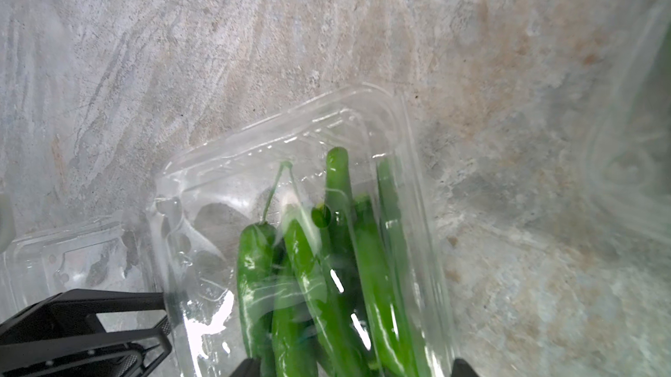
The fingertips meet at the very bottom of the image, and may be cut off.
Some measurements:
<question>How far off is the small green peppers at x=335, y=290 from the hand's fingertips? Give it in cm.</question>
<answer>approximately 5.0 centimeters</answer>
